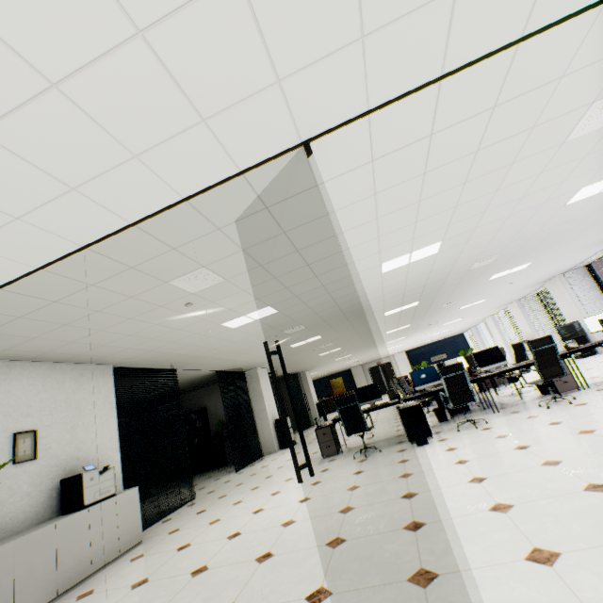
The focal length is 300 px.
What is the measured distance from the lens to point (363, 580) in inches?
85.7

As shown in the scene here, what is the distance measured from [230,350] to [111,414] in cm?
282

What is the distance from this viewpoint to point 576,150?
11.0 feet

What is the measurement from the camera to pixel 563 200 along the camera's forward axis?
460 centimetres

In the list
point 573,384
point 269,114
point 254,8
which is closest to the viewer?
point 254,8

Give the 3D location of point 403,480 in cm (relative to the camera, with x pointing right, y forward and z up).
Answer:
(135, 397, -235)

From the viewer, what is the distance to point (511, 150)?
9.85ft

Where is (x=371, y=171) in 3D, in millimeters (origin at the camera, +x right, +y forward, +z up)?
(627, 2693, 1166)

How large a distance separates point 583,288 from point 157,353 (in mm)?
13989

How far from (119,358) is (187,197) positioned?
4542 mm

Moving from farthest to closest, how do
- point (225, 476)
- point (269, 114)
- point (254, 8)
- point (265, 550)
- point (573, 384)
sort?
point (225, 476), point (573, 384), point (265, 550), point (269, 114), point (254, 8)

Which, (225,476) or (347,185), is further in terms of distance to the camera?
(225,476)

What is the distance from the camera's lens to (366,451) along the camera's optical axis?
247 inches

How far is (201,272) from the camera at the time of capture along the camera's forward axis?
11.5ft

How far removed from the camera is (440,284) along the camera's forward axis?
7.35m

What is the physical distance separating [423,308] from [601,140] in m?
6.80

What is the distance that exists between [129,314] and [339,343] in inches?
340

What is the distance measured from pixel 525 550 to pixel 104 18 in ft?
12.2

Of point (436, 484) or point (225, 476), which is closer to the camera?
point (436, 484)

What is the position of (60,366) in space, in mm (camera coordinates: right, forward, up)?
(-3945, 4941, -1073)

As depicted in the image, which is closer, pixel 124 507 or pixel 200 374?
pixel 124 507

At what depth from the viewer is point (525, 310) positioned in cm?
1470

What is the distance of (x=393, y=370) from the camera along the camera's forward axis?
2681 cm
